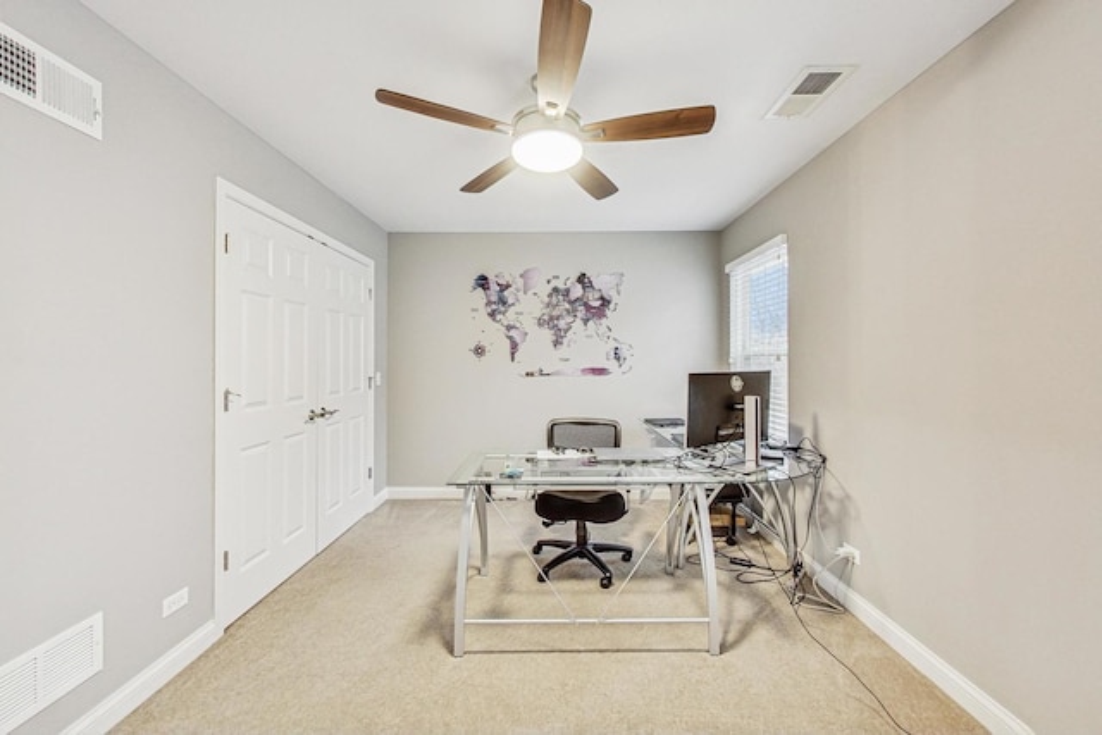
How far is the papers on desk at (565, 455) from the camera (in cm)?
274.6
